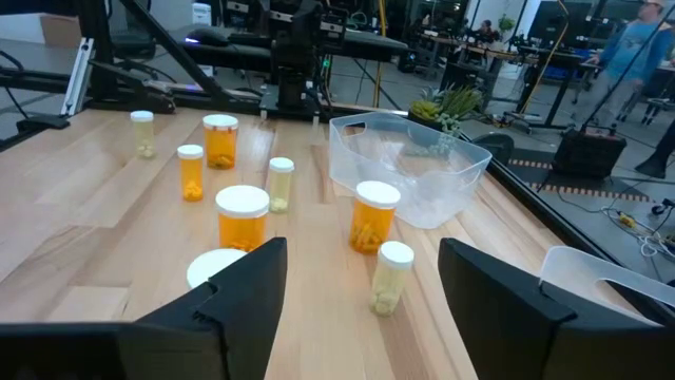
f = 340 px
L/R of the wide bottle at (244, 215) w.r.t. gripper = Left.
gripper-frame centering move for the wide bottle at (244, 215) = 8.9 cm to the left; 6.5 cm down.
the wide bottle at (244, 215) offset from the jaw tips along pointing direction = 16.7 cm.
